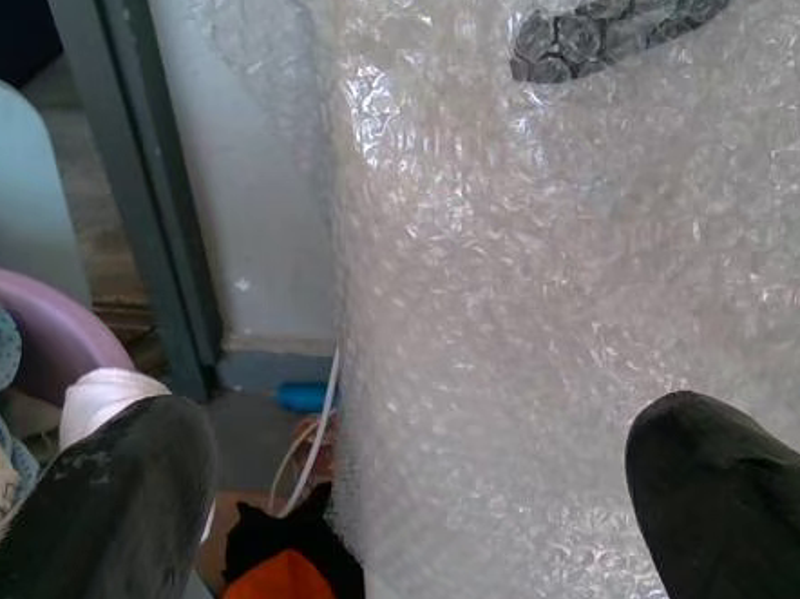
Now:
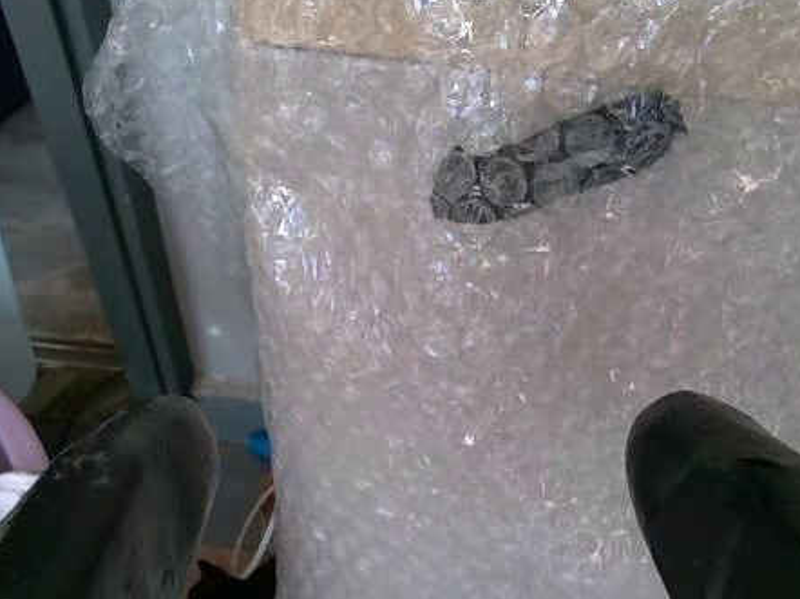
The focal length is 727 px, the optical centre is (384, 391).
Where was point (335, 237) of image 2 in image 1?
[420, 110]
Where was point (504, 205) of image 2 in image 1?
[579, 61]
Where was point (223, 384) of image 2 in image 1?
[251, 337]
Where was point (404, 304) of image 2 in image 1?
[486, 164]
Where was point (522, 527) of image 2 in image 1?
[584, 381]
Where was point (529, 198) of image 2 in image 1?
[601, 53]
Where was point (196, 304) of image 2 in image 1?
[224, 258]
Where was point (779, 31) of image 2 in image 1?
out of view
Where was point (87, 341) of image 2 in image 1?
[116, 301]
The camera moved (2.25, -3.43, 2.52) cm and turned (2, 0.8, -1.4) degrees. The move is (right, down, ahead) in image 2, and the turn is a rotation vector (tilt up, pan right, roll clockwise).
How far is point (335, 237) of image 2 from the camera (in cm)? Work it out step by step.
In image 1: (420, 110)
Lens distortion: small
With the camera's turn undone = (420, 110) rotated by (-2, -0.8, 1.4) degrees = (416, 140)
Disparity in y = 140 - 237 = -97 px
Pixels from centre = 140 - 391 = -251 px
Depth = (focal length * move down - pixels from centre * move ahead) / disparity = (727 * (-3.43) - (-251) * 2.52) / (-97) = (-2493.61 - (-632.52)) / (-97) = -1861.09 / (-97) = 19.2 cm
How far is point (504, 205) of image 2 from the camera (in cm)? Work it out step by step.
In image 1: (579, 61)
Lens distortion: small
With the camera's turn undone = (579, 61) rotated by (-2, -0.8, 1.4) degrees = (573, 97)
Disparity in y = 97 - 205 = -108 px
Pixels from centre = 97 - 391 = -294 px
Depth = (focal length * move down - pixels from centre * move ahead) / disparity = (727 * (-3.43) - (-294) * 2.52) / (-108) = (-2493.61 - (-740.88)) / (-108) = -1752.73 / (-108) = 16.2 cm
